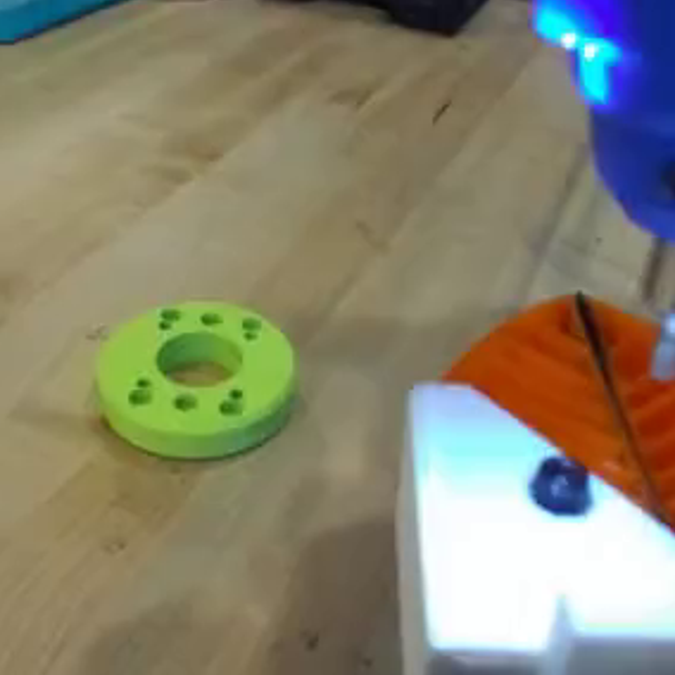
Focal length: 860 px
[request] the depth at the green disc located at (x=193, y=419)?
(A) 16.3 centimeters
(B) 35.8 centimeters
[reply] (B) 35.8 centimeters
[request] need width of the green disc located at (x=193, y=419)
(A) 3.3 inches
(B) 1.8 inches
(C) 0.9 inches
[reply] (A) 3.3 inches
